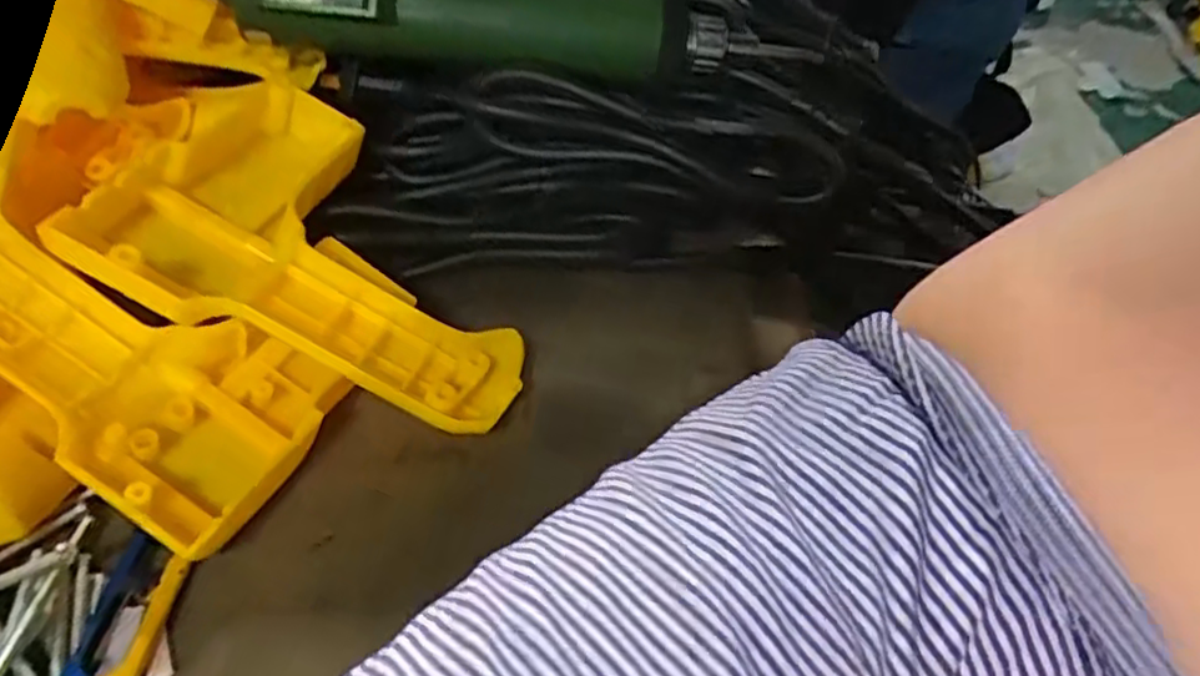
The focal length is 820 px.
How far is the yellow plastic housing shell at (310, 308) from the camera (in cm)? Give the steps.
Endpoints: (70, 207), (522, 389)
True size ≈ 16.7 cm
Size in the image = √((522 - 70)² + (389 - 207)²) = 487 px
Distance from the camera = focal length · true size / size in the image = 820 · 16.7 / 487 = 28.1 cm
